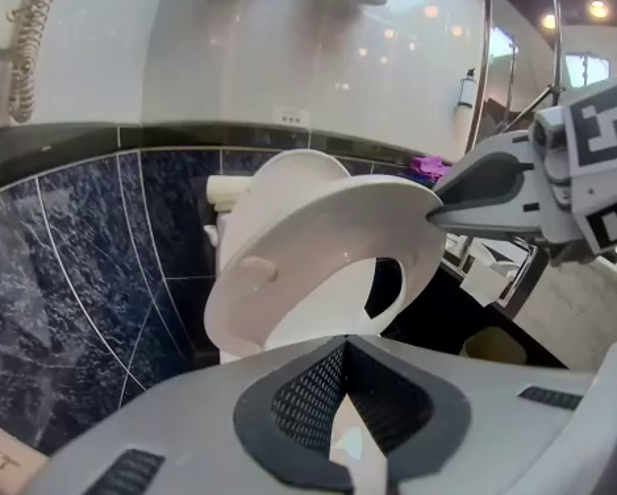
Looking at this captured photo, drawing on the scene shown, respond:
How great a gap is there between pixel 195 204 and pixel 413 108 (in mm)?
763

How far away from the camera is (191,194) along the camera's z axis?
1.720 ft

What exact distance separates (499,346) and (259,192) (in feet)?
3.36

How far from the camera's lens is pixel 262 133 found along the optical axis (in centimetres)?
48.9

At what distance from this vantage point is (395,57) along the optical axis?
1.406 feet

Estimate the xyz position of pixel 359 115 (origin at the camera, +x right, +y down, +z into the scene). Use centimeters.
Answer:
(14.4, -40.2, 51.4)

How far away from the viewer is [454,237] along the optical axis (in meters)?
0.45

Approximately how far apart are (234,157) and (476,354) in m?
1.18

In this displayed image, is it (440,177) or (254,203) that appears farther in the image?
(440,177)

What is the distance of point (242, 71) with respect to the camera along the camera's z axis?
398 mm

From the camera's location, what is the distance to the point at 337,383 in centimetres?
9.6

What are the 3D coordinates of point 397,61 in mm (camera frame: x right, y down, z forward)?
(259, -593, 436)

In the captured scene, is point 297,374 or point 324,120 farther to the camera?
point 324,120

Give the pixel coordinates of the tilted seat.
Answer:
[307,257]

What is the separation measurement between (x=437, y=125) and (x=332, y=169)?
0.55m

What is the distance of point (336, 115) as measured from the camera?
0.50 metres

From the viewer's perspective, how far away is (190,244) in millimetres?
592

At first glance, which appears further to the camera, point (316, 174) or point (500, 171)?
point (316, 174)
